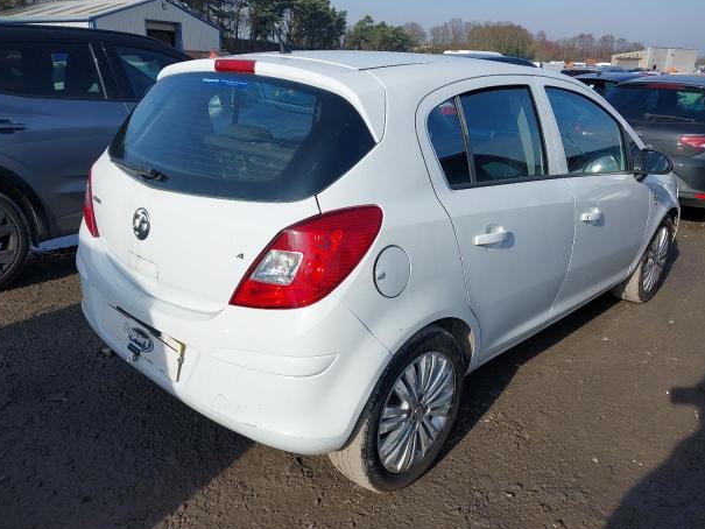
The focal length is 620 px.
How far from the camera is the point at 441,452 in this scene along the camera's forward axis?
2.83 m

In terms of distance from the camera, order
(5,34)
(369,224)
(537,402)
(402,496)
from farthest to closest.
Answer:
(5,34) > (537,402) > (402,496) > (369,224)

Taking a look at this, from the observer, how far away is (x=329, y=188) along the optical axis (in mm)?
2092

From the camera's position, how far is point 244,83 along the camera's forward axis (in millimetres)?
2513

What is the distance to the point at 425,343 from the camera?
2398 millimetres

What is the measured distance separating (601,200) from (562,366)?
101 centimetres

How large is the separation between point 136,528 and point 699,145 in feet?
20.7

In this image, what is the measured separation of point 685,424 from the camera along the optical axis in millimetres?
3163

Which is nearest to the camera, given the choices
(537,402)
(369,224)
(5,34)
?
(369,224)

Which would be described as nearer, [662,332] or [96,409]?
[96,409]

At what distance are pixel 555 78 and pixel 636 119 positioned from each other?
13.5 feet

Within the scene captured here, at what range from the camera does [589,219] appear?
10.9 feet

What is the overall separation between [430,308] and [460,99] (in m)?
0.94

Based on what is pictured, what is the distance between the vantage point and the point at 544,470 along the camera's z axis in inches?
108

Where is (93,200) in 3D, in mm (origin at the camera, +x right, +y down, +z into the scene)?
(-1145, -281, 2748)

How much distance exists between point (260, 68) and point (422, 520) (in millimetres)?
1902

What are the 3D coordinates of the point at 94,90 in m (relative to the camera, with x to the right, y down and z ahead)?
(-1.92, -1.30, 4.62)

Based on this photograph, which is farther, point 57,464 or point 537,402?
point 537,402

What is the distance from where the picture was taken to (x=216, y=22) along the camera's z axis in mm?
49799

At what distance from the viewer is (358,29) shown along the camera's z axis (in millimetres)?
56862

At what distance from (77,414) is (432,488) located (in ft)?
5.57

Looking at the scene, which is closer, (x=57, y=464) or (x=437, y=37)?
(x=57, y=464)

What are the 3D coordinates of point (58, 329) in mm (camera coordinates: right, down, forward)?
(-1764, 388, 3732)
